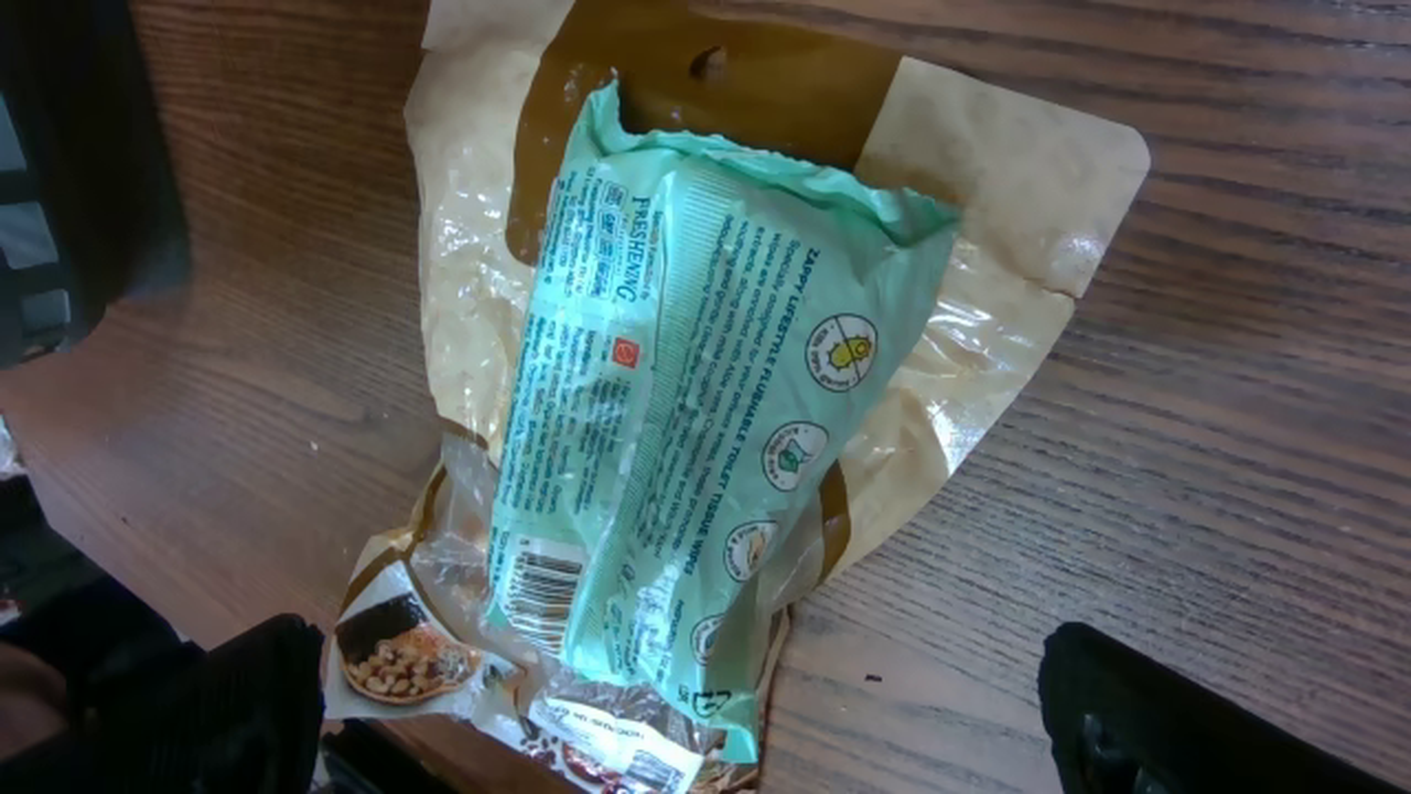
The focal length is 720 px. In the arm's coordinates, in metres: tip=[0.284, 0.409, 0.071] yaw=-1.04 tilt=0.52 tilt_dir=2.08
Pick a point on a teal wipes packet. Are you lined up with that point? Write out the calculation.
Teal wipes packet: pixel (737, 279)
Going straight down, the gripper lands at: (835, 482)
Offset right in the image ≈ -0.017 m
Offset up in the image ≈ 0.040 m
Image right, in the arm's axes = (cos(yaw), sin(yaw)) = (cos(-1.04), sin(-1.04)) = (0.506, -0.862)
Image up, in the arm's axes = (-sin(yaw), cos(yaw)) = (0.862, 0.506)
Move = offset right × image right + offset up × image up = -0.017 × (0.506, -0.862) + 0.040 × (0.862, 0.506) = (0.026, 0.035) m
Goal = tip + move = (0.284, 0.409) + (0.026, 0.035) = (0.310, 0.444) m
Length of the move = √(0.026² + 0.035²) = 0.044 m
Lined up (within 0.02 m)? 0.044 ≥ 0.02, so no
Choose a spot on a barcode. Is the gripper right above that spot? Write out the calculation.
Barcode: pixel (545, 574)
Going straight down, the gripper lands at: (835, 482)
Offset right in the image ≈ -0.053 m
Offset up in the image ≈ -0.025 m
Image right, in the arm's axes = (cos(yaw), sin(yaw)) = (cos(-1.04), sin(-1.04)) = (0.506, -0.862)
Image up, in the arm's axes = (-sin(yaw), cos(yaw)) = (0.862, 0.506)
Move = offset right × image right + offset up × image up = -0.053 × (0.506, -0.862) + (-0.025) × (0.862, 0.506) = (-0.048, 0.033) m
Goal = tip + move = (0.284, 0.409) + (-0.048, 0.033) = (0.236, 0.442) m
Length of the move = √((-0.048)² + 0.033²) = 0.058 m
Lined up (within 0.02 m)? 0.058 ≥ 0.02, so no
